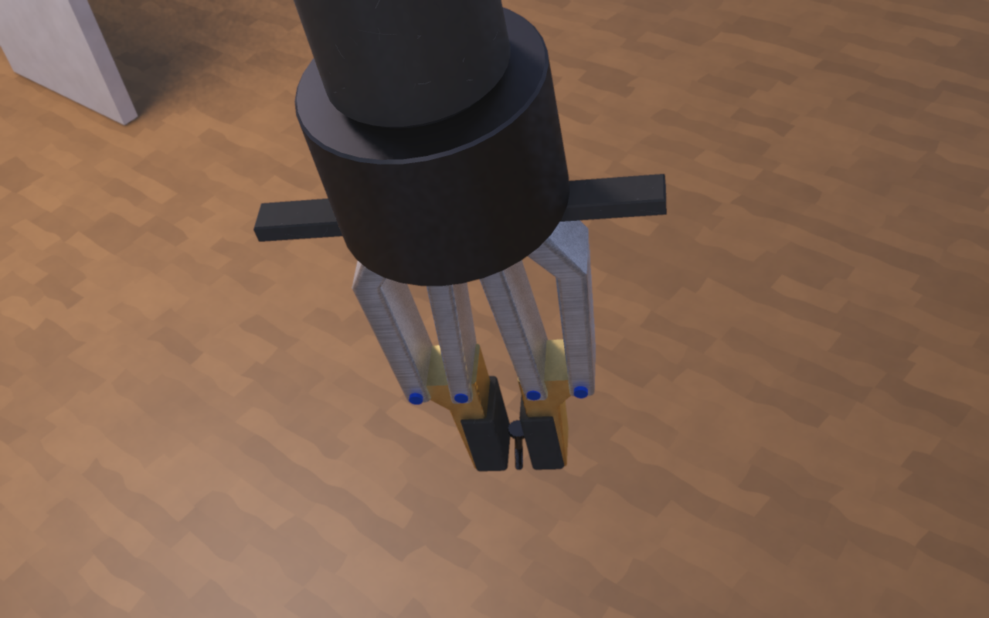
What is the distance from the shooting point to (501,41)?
0.900 feet

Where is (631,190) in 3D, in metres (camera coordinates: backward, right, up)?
(-0.312, 0.037, 0.032)

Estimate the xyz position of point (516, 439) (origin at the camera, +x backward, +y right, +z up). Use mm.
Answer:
(-402, 8, -45)

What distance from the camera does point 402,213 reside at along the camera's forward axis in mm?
282

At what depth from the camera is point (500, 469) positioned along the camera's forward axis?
1.330ft

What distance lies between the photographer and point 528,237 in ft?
0.98

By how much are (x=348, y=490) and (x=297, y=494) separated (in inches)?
2.52

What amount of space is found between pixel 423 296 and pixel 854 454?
628 mm

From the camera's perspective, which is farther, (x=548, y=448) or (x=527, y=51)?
(x=548, y=448)

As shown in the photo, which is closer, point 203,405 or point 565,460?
point 565,460

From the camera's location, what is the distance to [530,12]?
216.2cm

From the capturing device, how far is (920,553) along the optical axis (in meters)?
1.24

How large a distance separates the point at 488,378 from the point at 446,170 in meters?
0.14

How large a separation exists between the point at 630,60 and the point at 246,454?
969mm

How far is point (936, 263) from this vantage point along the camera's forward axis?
153.9 centimetres

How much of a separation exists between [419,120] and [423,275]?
45mm

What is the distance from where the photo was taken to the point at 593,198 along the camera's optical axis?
0.31 m

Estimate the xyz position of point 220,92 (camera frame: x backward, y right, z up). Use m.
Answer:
(-2.127, -0.501, 0.397)

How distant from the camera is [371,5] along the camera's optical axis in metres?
0.25

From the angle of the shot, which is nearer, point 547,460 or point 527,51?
point 527,51

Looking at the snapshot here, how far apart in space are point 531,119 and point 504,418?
15.3 centimetres

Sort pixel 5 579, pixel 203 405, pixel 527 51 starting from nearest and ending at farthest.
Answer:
pixel 527 51, pixel 5 579, pixel 203 405

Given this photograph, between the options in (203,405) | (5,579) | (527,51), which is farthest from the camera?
(203,405)
